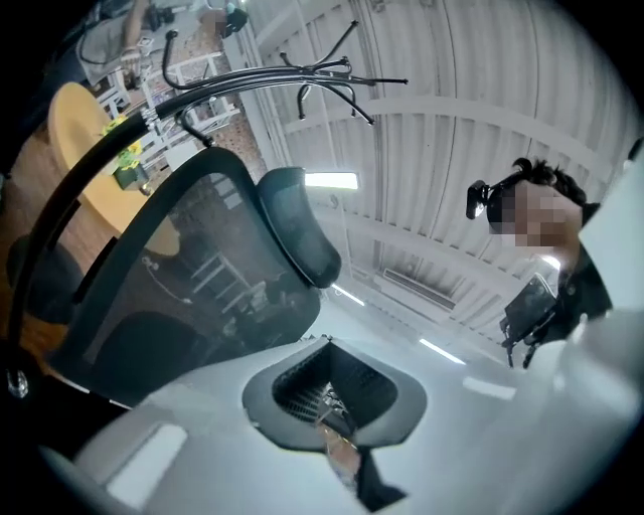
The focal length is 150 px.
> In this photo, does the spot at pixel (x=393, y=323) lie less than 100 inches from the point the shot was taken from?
no
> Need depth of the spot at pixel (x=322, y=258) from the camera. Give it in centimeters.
approximately 44.0 centimeters
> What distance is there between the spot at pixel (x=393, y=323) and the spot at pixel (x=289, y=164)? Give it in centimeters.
approximately 422.0 centimeters
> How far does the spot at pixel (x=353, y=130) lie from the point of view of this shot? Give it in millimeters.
approximately 1555 millimeters
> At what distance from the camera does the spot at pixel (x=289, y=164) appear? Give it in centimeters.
approximately 226.7 centimeters
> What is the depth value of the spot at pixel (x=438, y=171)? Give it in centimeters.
approximately 127.1 centimeters
